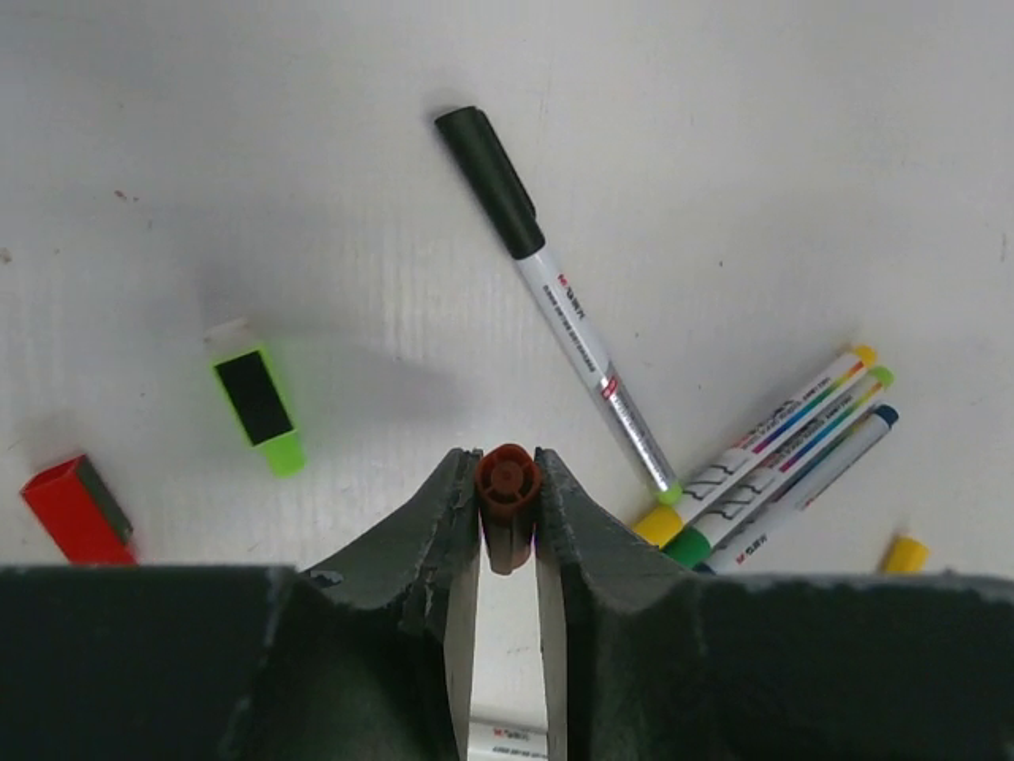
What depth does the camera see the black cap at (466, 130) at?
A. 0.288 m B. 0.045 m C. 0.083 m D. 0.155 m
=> D
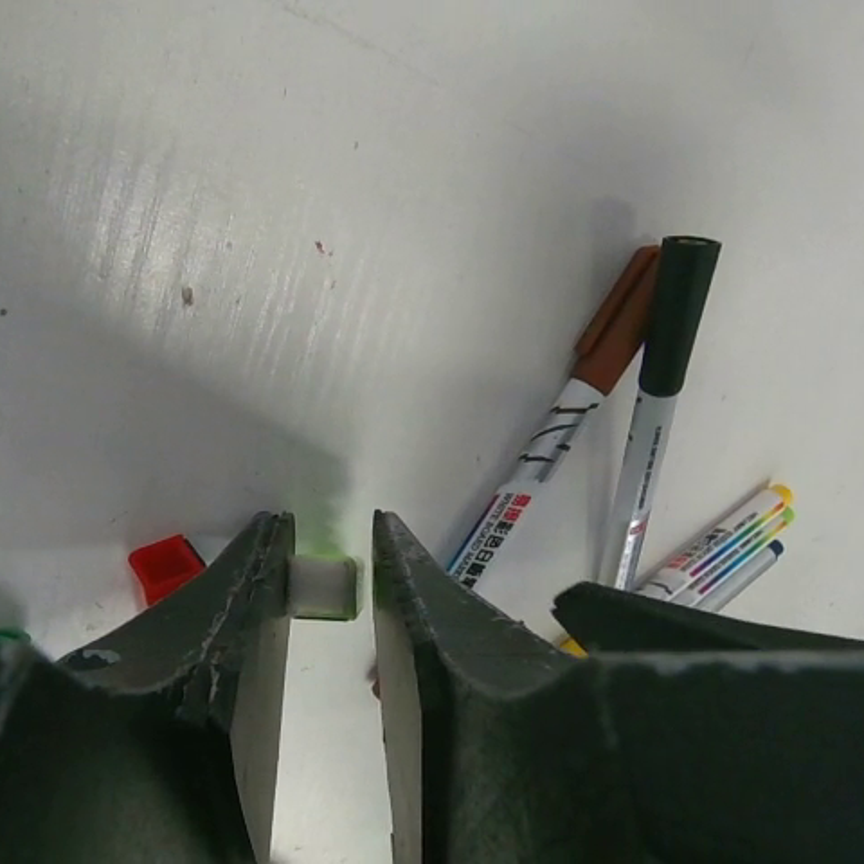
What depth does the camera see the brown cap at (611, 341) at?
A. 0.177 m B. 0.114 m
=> A
